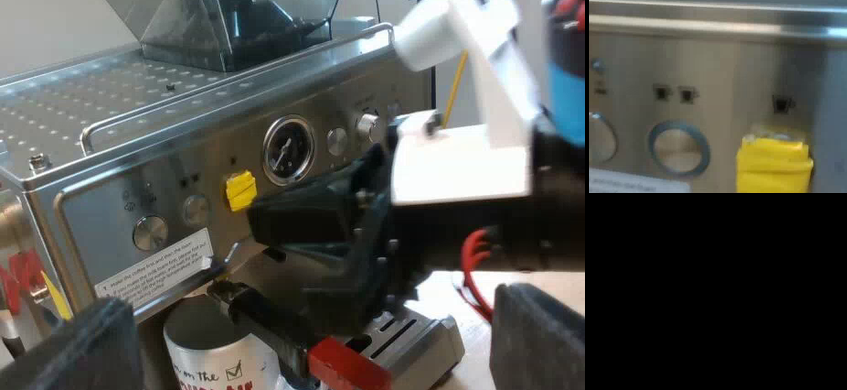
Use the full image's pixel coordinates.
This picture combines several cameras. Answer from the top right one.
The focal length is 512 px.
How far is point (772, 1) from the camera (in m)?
0.128
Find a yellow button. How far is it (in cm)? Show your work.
Pixel: (773, 168)
Edge pixels: (737, 167), (809, 177)
Span in pixels = √((809 − 737)² + (177 − 167)²) = 73 px
Real span ≈ 2.1 cm
Distance from the camera = focal length × real span ÷ span in pixels = 512 × 2.1 ÷ 73 = 14.7 cm
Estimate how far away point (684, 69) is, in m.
0.144
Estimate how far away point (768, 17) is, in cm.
13.0
